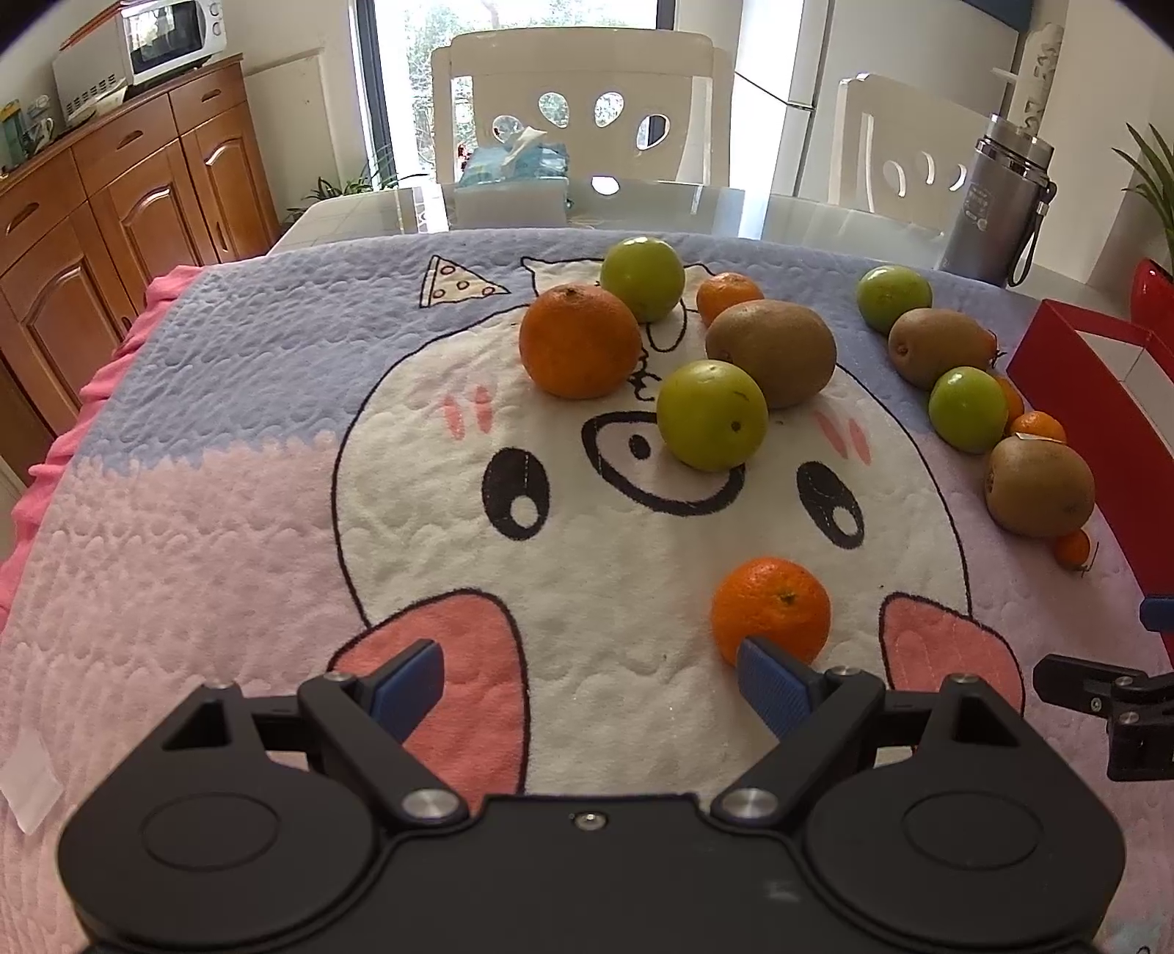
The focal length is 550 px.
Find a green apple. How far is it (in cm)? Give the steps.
Position in the image: (711, 409)
Edges: (686, 364), (737, 465)
Apparent span = √((737 - 686)² + (465 - 364)²) = 113 px
Physical span ≈ 4.7 cm
Depth = focal length × physical span / apparent span = 550 × 4.7 / 113 = 22.9 cm
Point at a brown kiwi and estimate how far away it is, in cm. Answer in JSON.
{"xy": [931, 343], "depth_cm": 25.6}
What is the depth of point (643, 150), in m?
0.572
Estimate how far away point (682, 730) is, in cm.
16.7
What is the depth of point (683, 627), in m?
0.190
